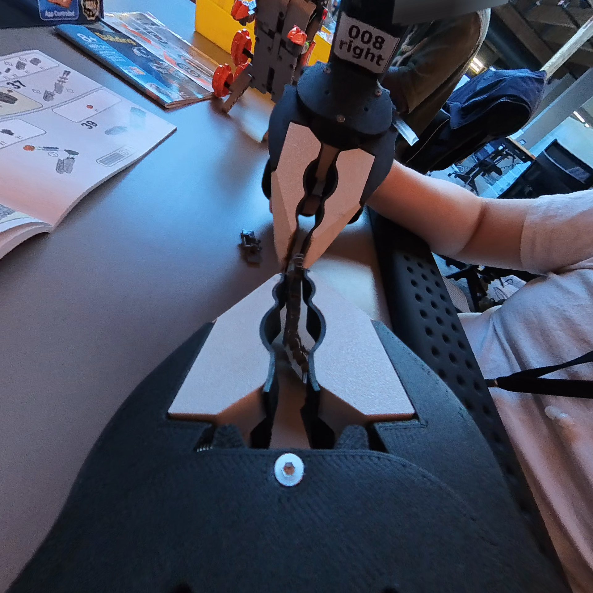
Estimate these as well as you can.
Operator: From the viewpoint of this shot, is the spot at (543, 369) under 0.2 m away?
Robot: no
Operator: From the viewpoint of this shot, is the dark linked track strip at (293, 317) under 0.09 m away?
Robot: no
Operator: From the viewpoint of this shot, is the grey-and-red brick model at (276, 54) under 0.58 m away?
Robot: yes
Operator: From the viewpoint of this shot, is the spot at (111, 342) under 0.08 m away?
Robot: no
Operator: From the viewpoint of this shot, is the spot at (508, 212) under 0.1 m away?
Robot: no
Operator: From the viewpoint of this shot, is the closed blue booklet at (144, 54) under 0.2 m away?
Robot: no
